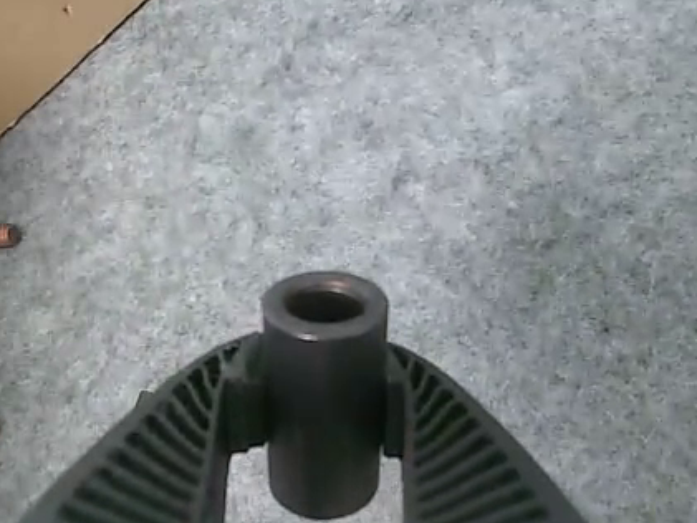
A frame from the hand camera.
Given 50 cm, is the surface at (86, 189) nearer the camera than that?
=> yes
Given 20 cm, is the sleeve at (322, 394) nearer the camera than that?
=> yes
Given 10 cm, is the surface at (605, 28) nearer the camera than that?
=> no
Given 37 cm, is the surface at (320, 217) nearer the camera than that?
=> yes
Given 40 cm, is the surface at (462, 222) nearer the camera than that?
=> yes
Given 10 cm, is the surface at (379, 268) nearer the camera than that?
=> no
